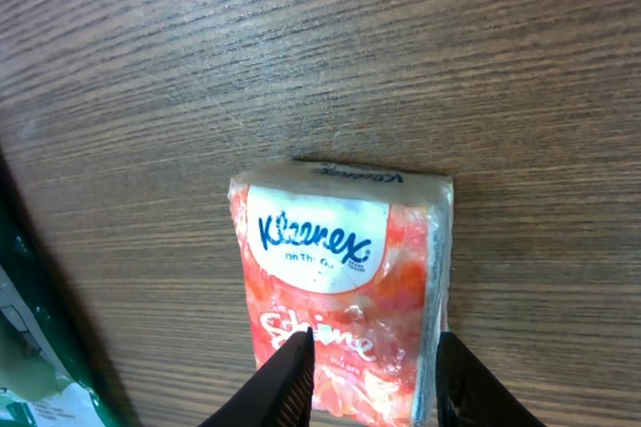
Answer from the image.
how far in front of the tool tip is the packet at (344, 227), along the approach
Use cm. Tell me briefly.
=> 0.9 centimetres ahead.
how to center the jaws on the packet at (344, 227)? left or right, up or down, how much
Use cm. Tell me briefly.
=> 0.7 centimetres to the left and 2.8 centimetres up, roughly.
